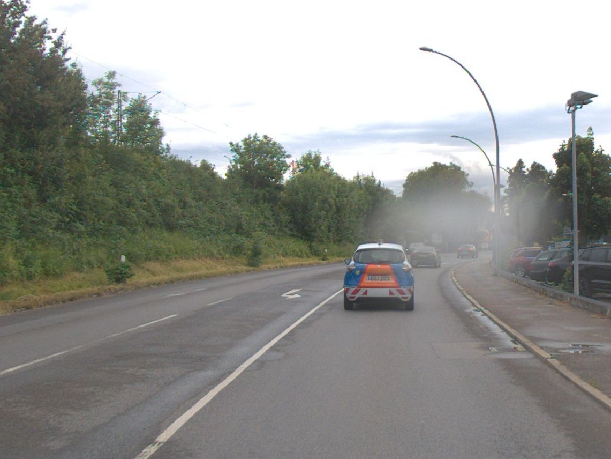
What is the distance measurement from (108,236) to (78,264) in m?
5.43

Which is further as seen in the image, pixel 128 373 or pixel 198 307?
pixel 198 307

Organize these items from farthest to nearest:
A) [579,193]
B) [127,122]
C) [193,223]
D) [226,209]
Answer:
[226,209]
[193,223]
[127,122]
[579,193]

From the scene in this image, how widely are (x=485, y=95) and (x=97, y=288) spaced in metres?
20.5

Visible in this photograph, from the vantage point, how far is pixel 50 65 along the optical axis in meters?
30.3

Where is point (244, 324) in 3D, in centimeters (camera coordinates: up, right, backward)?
(-169, -113, -1629)

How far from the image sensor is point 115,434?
706 centimetres

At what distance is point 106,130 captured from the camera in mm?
39531

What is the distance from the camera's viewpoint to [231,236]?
163 feet

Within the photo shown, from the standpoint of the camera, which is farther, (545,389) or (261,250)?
(261,250)

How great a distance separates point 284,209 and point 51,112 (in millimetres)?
39685

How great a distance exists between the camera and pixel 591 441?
663 cm

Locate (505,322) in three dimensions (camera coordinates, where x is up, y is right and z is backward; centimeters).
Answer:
(-168, 378, -1613)

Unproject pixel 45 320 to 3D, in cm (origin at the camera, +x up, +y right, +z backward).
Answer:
(-174, -521, -1798)

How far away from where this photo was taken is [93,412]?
7.95m

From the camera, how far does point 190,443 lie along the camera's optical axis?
21.7ft

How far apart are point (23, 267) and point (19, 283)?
67 centimetres

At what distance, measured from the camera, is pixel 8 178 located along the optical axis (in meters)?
28.1

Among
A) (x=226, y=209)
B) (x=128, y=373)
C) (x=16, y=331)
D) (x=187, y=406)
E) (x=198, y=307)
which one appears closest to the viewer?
(x=187, y=406)

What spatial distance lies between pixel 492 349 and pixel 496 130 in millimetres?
27166

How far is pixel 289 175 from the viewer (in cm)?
7190

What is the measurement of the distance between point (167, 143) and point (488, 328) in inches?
1319
